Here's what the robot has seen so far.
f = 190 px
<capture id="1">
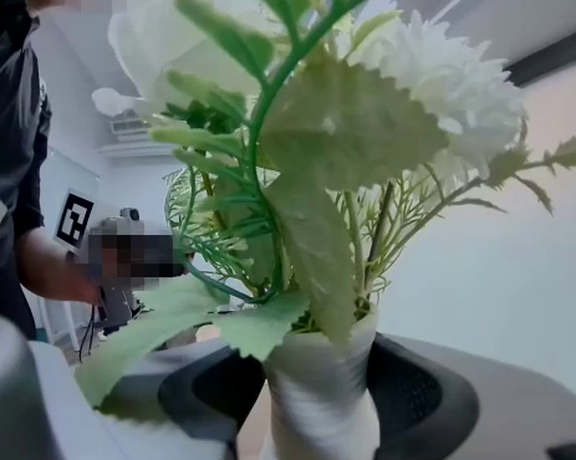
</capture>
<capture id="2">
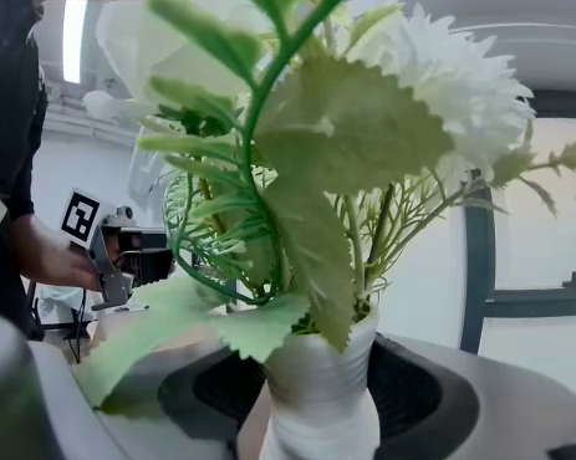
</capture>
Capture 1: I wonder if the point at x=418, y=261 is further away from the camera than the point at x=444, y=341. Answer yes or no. yes
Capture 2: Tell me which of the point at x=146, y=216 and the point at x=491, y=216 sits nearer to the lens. point at x=491, y=216
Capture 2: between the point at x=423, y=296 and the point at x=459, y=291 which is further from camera point at x=423, y=296
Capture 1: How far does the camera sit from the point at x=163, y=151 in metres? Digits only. 2.770
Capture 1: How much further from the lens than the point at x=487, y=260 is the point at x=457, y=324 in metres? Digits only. 0.086
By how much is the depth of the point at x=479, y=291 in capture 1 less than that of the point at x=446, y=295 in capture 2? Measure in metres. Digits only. 0.108
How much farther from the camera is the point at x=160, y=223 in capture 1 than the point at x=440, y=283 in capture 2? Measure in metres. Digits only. 2.227
